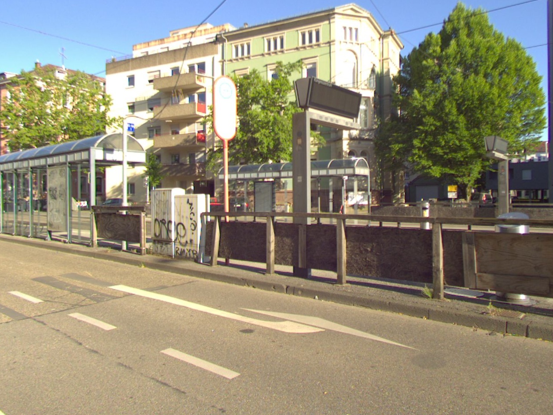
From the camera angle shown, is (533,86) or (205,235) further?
(533,86)

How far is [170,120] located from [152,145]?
3494 millimetres

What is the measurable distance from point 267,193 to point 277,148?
11947mm

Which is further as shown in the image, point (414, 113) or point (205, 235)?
point (414, 113)

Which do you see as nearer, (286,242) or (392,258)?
(392,258)

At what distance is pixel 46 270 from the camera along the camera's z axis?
29.2 feet

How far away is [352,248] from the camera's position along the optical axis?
644 cm

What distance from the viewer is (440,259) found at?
5.54 meters

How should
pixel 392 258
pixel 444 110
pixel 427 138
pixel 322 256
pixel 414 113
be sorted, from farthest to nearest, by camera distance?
pixel 427 138 > pixel 414 113 > pixel 444 110 > pixel 322 256 > pixel 392 258

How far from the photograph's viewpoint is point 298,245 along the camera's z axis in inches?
279

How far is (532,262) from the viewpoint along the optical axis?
491 cm

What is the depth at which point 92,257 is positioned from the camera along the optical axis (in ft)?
33.9

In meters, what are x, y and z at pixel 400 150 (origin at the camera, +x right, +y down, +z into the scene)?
(8.65, -3.89, 30.72)

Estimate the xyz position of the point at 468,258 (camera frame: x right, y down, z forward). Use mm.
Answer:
(2337, 599, 5405)

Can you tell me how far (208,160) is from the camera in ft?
135

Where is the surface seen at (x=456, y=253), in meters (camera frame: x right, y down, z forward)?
(2.24, 0.55, 5.52)

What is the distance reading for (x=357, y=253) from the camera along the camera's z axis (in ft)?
20.8

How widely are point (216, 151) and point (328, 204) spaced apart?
1195cm

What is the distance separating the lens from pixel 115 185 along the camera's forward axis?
46696 millimetres

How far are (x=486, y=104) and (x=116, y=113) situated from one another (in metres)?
36.0

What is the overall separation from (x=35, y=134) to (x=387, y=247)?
41.7 m

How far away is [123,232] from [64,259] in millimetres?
1463

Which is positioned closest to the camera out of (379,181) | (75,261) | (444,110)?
(75,261)
